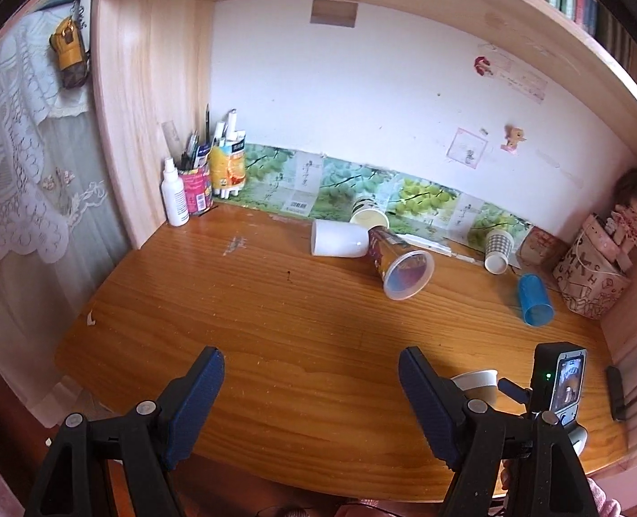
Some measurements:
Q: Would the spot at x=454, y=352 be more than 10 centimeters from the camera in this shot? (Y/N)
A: Y
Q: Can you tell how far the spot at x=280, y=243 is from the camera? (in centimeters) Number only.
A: 48.3
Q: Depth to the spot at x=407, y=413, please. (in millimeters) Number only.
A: 286
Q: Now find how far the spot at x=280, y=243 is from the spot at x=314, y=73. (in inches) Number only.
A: 13.3
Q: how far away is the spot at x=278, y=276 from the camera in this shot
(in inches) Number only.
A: 16.7
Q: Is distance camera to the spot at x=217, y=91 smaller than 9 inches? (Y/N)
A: N
